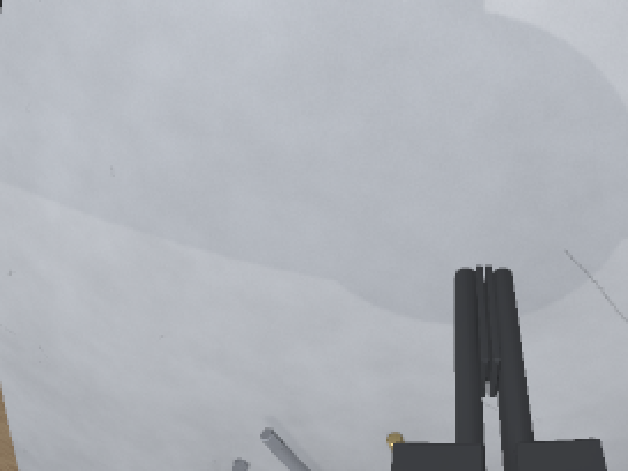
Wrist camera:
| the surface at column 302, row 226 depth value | 18.4 cm |
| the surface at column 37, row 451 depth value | 39.9 cm |
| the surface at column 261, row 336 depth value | 22.5 cm |
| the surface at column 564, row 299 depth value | 17.7 cm |
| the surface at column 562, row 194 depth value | 15.3 cm |
